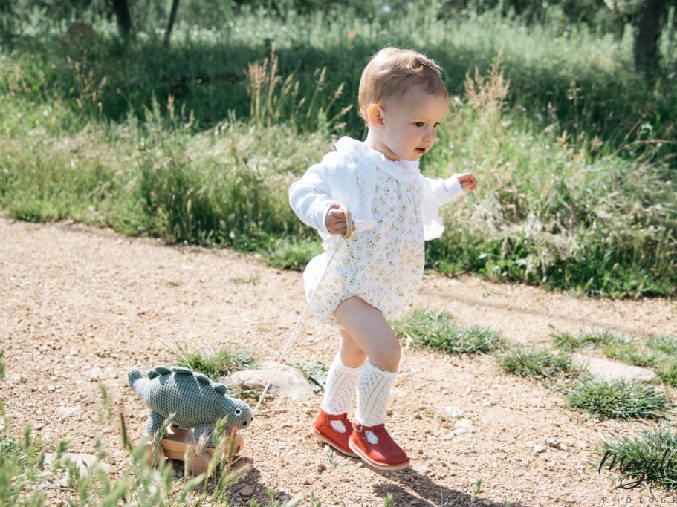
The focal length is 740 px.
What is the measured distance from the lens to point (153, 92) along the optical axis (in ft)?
23.2

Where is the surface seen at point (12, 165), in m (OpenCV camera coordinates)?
(-2.83, -0.76, 6.46)

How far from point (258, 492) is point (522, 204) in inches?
145

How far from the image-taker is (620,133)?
6611 mm

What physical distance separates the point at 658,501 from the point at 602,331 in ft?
5.74

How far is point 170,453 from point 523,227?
11.4ft

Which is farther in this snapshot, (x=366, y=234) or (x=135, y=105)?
(x=135, y=105)

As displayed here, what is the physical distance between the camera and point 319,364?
370 cm

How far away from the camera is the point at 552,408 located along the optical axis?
3.44 m

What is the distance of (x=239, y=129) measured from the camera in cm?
686

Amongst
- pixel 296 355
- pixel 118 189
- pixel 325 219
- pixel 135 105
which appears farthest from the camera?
pixel 135 105

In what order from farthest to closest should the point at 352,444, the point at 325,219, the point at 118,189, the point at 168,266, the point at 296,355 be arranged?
the point at 118,189
the point at 168,266
the point at 296,355
the point at 352,444
the point at 325,219

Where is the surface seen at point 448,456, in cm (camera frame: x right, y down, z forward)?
(45, 83, 299)

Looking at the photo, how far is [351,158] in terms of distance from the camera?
8.60ft

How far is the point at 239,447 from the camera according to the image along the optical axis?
9.17 ft

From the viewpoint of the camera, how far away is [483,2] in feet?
38.4

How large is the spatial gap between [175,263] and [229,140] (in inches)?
60.1

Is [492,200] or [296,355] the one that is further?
[492,200]

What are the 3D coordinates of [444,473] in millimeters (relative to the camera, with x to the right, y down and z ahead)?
(412, 856, 2866)

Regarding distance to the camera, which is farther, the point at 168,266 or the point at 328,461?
the point at 168,266

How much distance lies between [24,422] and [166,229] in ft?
9.58

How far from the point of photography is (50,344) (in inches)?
144

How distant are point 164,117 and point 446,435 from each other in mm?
5566
